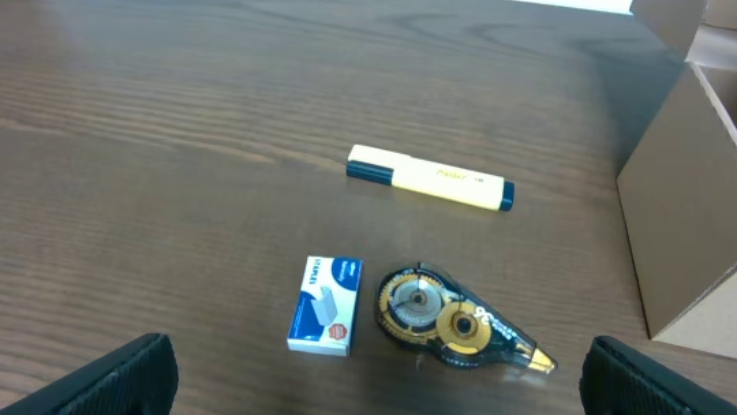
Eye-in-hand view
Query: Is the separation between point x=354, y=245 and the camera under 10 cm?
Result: nope
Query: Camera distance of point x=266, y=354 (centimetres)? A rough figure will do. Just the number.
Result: 23
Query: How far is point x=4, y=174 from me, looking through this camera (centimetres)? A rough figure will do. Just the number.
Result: 30
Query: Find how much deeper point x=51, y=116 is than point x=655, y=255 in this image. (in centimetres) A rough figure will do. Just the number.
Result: 9
